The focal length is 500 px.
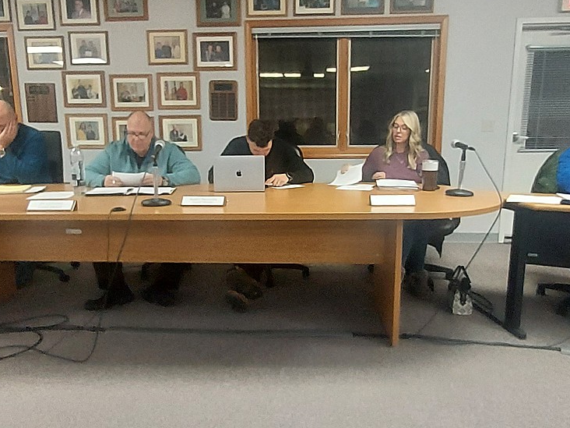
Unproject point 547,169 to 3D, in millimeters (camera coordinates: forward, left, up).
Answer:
(2688, -1399, 237)

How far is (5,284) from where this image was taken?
2.78 meters

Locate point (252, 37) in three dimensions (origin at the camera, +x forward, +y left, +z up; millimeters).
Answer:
(3894, 253, 1371)

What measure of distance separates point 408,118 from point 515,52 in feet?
4.97

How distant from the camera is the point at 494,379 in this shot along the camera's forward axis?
193 centimetres

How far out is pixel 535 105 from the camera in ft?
12.9

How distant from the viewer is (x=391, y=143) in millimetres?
2941

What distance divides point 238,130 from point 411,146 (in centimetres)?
164

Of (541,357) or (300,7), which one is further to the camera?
(300,7)

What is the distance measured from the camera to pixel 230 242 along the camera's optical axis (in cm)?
224

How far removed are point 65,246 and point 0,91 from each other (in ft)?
8.43

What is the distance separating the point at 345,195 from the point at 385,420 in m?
1.04

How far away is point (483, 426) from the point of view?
1.64 meters

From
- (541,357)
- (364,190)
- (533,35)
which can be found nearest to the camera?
(541,357)

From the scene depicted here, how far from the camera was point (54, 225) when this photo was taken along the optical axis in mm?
2308

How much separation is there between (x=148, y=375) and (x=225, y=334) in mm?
451

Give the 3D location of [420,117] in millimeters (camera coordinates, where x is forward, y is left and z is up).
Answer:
(4016, -1080, 773)

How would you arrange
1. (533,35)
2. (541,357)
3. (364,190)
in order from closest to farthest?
(541,357), (364,190), (533,35)

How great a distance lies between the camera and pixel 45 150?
2968 millimetres

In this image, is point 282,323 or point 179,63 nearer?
point 282,323

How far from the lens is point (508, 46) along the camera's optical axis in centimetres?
377

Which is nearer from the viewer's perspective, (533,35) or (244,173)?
(244,173)

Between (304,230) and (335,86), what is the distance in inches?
85.5
